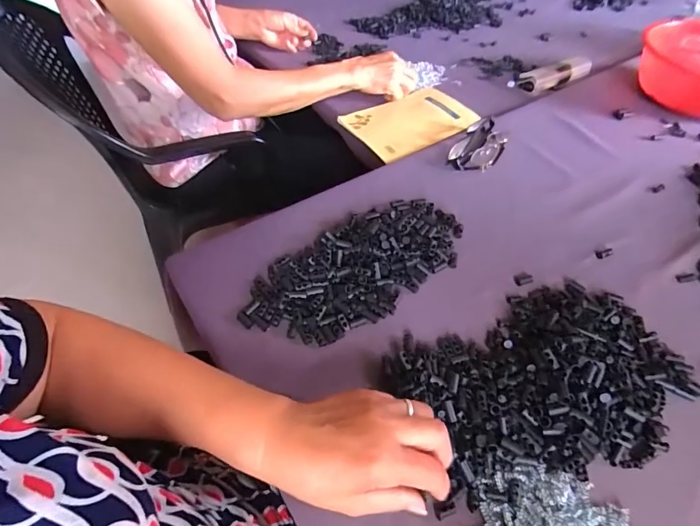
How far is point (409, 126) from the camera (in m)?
0.667
